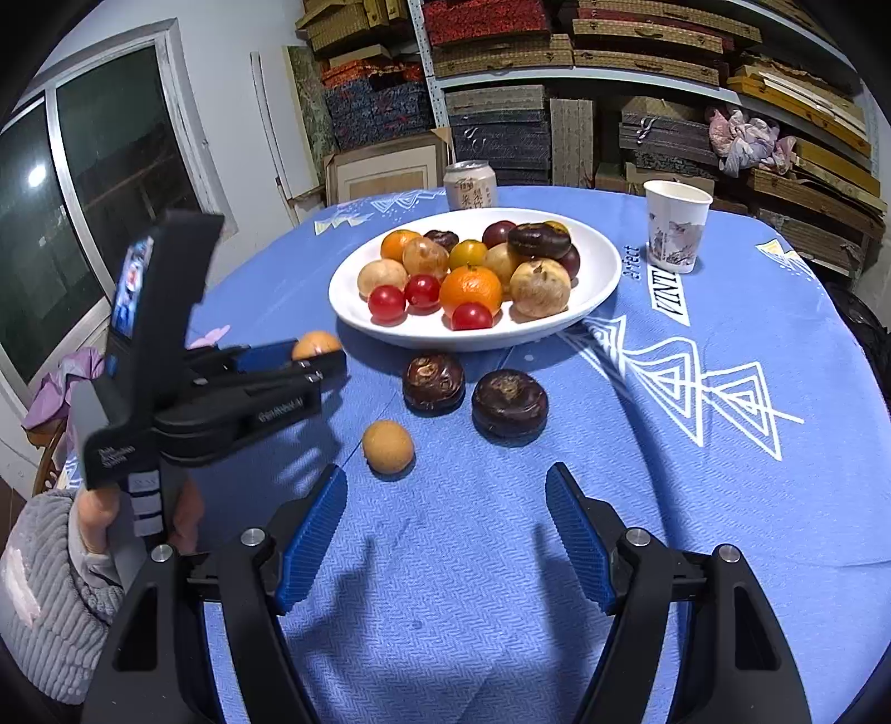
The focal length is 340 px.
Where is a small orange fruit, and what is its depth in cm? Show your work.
Location: (468, 282)
Endpoints: (440, 292), (502, 290)
Size in pixels = √((502 - 440)² + (292 - 290)²) = 62 px
Actual size ≈ 4.4 cm
Depth = focal length × actual size / size in pixels = 340 × 4.4 / 62 = 24.1 cm
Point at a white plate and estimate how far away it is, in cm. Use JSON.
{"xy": [601, 265], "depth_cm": 26.5}
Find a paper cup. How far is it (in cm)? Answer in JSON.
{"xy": [675, 207], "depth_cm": 23.5}
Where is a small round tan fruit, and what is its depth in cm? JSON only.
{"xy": [539, 285], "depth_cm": 22.1}
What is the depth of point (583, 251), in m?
0.297
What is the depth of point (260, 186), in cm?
116.5
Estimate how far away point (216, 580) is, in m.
0.061
